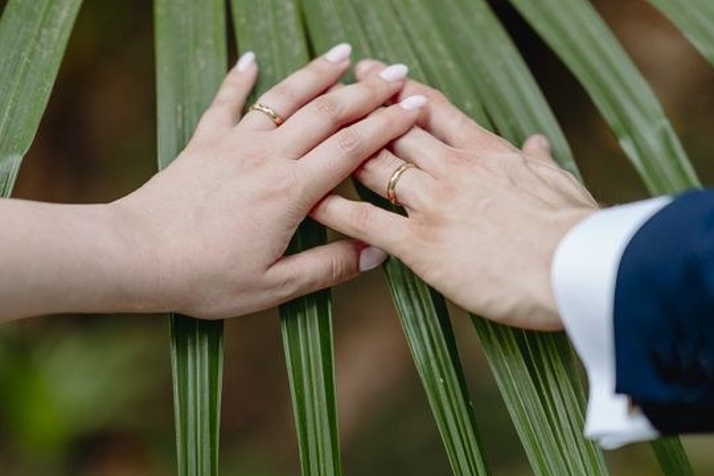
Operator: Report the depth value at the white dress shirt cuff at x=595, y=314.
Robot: I'd say 60.5 cm.
